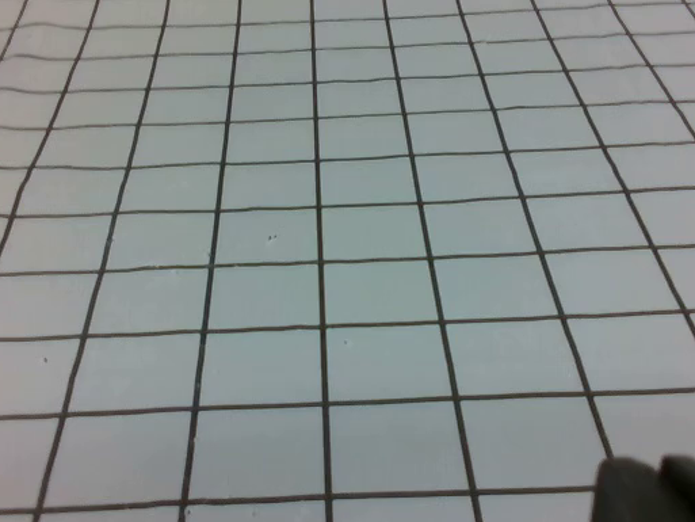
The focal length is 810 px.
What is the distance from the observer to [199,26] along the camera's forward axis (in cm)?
52.1

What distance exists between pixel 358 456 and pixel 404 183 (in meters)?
0.159

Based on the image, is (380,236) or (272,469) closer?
(272,469)

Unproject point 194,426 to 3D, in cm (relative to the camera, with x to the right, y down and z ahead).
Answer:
(-5.6, 6.1, 29.5)

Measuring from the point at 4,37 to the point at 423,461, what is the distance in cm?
39.4

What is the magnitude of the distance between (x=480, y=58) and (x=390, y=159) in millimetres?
114

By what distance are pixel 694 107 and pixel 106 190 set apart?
31.3 centimetres

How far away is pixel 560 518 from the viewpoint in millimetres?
274

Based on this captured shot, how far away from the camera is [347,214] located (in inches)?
15.13

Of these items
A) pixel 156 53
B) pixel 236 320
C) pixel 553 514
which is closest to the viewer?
pixel 553 514

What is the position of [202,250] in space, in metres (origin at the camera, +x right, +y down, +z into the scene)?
(-0.065, -0.005, 0.365)

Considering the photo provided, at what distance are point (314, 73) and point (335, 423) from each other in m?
0.249

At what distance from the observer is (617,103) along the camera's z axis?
0.456m

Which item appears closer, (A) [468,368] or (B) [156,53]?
(A) [468,368]

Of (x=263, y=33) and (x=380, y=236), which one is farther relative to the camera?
(x=263, y=33)

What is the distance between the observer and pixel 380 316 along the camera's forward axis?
1.107ft

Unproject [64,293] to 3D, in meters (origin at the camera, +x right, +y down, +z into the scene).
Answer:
(-0.120, 0.014, 0.343)

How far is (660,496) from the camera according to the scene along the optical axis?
0.101 m

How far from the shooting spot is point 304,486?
0.278 metres

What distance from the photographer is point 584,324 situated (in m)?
0.337

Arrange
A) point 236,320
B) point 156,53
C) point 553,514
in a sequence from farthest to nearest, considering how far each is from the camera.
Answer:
point 156,53 → point 236,320 → point 553,514

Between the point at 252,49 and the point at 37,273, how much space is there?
0.214 metres

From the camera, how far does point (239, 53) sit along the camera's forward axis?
497 mm
